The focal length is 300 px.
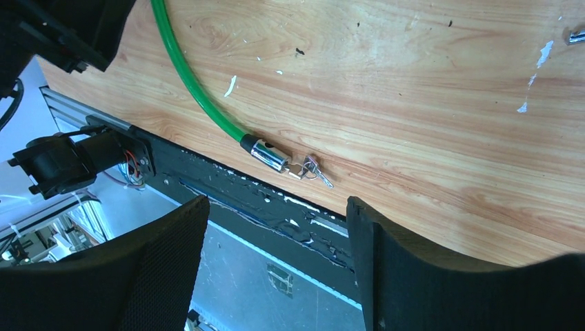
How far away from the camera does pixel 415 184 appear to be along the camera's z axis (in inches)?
9.85

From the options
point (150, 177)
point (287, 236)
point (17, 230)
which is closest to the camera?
point (287, 236)

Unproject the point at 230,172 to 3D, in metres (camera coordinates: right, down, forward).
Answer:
(-0.079, 0.011, 0.396)

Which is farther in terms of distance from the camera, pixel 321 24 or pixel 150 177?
pixel 150 177

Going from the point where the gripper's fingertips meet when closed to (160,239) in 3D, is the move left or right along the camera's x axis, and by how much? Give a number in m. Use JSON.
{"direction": "left", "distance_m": 0.034}

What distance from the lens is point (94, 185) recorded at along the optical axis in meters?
0.761

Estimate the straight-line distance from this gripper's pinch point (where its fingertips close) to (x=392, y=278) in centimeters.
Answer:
7.7

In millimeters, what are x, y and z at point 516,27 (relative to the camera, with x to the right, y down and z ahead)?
(130, -78, 169)

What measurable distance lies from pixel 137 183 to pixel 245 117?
0.353 metres

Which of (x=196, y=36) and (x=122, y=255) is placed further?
(x=196, y=36)

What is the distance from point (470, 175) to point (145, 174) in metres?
0.512

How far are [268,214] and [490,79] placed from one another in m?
0.281

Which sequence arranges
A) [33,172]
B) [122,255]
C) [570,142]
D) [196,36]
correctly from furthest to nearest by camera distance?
[33,172]
[196,36]
[570,142]
[122,255]

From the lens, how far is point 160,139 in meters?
0.464

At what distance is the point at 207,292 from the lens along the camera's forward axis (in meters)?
0.642

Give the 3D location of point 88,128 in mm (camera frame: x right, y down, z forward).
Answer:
(-371, -65, 543)

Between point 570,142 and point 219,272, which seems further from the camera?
point 219,272

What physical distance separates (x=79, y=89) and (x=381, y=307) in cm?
65.3

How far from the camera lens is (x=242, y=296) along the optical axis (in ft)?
1.798

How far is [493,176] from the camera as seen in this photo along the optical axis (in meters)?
0.212

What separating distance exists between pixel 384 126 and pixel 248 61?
0.147 meters

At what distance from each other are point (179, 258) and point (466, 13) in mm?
207

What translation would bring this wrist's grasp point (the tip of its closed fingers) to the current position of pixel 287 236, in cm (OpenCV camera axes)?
(0.3, 7.5, 23.4)

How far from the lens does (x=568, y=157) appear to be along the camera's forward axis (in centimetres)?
18.3

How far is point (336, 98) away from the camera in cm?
25.6

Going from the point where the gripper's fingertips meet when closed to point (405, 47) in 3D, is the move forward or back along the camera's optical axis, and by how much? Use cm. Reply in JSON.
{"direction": "forward", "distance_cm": 5.8}

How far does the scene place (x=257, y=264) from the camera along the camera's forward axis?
46.1cm
